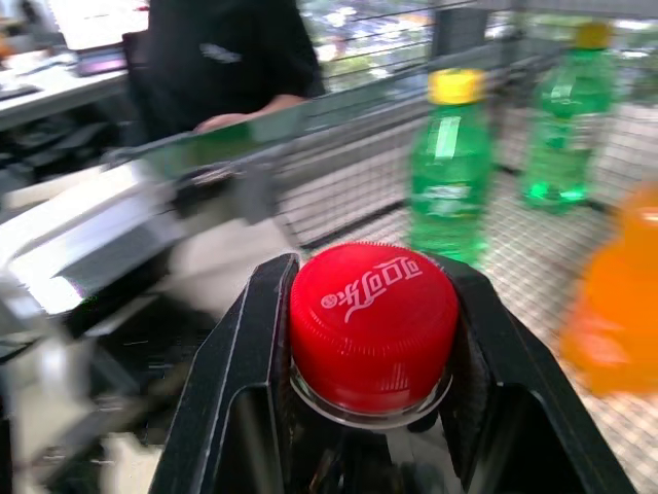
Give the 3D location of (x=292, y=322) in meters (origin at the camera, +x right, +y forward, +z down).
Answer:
(-0.006, 0.072, 0.014)

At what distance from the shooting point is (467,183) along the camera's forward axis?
26.2cm

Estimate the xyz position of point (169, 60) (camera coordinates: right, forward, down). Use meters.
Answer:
(-0.320, 0.834, -0.383)

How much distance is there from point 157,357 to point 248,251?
0.25 metres

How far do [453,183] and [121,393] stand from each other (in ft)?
0.72

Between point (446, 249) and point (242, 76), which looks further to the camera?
point (242, 76)

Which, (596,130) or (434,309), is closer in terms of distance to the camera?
(434,309)

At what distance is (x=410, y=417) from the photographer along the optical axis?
0.234 feet

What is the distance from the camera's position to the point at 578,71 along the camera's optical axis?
322mm

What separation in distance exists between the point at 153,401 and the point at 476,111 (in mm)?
237

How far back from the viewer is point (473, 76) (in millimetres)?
242

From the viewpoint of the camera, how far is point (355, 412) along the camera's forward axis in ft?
0.23

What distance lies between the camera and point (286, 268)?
0.09m

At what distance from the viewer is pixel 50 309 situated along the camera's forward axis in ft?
0.32

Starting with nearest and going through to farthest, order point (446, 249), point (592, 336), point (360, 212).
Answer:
point (592, 336) < point (446, 249) < point (360, 212)

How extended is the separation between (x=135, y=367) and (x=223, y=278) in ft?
0.74

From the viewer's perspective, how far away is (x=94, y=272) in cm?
10.2

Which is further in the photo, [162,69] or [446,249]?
[162,69]

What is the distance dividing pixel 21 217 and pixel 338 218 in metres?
0.32

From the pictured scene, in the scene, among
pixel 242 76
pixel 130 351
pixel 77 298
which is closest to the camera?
pixel 77 298

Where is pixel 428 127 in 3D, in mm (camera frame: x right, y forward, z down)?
(70, 270, -79)

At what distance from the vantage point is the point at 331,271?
0.252ft

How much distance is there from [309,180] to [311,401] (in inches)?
15.70
